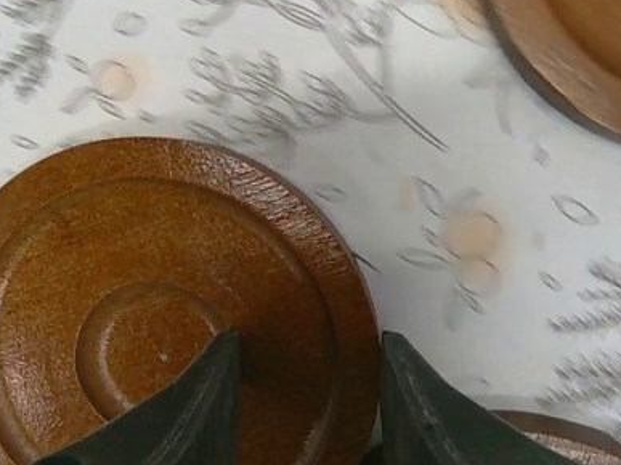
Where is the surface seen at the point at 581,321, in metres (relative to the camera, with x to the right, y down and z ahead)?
(0.065, 0.021, 0.149)

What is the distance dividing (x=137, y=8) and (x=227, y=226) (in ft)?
0.185

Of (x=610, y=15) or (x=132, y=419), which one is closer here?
(x=132, y=419)

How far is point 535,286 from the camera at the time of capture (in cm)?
14.9

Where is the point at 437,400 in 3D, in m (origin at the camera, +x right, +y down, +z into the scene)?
(0.020, 0.027, 0.099)

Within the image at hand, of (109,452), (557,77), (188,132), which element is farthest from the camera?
(188,132)

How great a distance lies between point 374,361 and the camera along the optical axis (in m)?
0.143

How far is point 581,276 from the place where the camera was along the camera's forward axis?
147mm

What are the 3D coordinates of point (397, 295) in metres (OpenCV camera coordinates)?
(0.021, 0.016, 0.153)

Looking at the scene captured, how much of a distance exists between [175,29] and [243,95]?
22 millimetres

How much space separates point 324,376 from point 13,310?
7.7cm

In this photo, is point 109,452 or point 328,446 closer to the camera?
point 109,452

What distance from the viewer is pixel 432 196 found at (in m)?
0.149

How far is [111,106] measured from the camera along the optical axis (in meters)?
0.155

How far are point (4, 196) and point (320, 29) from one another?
8.2 centimetres

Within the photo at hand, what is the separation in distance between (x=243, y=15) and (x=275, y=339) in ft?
0.248

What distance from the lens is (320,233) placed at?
0.461 ft

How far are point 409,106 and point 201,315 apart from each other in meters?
0.069

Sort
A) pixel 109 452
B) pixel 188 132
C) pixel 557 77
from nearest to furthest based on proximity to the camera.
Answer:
pixel 109 452 → pixel 557 77 → pixel 188 132

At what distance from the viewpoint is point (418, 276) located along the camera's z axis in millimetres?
152

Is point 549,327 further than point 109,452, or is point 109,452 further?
point 549,327

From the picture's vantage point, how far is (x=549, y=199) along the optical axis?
0.479 feet

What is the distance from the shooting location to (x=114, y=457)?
0.076 m
